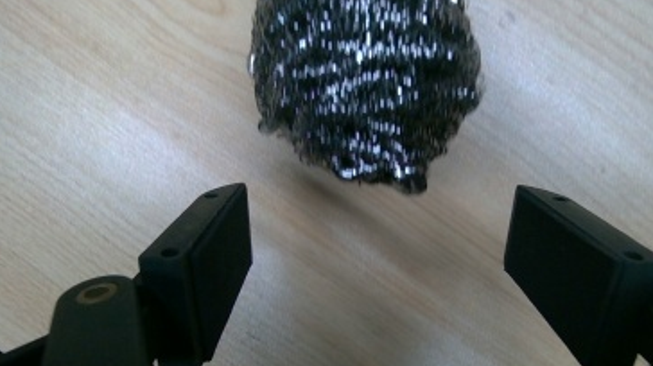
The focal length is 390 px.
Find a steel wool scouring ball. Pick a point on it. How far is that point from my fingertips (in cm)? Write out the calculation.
Where the fingertips would meet: pixel (376, 218), depth ≈ 11.2 cm
Steel wool scouring ball: pixel (366, 56), depth ≈ 7.4 cm
Forward = object depth - fingertip depth = 7.4 - 11.2 = -3.8 cm
Right of the fingertips ≈ -0.5 cm
Down from the fingertips ≈ -3.3 cm
Distance = √(forward² + right² + down²) = √((-3.8)² + (-0.5)² + (-3.3)²) = 5.1 cm
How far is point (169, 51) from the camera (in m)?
0.120
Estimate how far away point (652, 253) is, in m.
0.065
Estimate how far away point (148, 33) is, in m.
0.120
